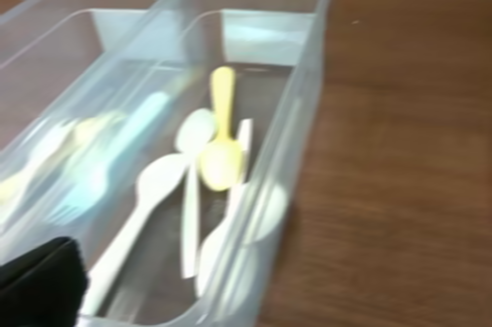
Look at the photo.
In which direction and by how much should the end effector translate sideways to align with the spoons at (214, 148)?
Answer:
From here, 66 mm left.
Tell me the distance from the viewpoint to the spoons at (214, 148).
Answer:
Roughly 340 mm.
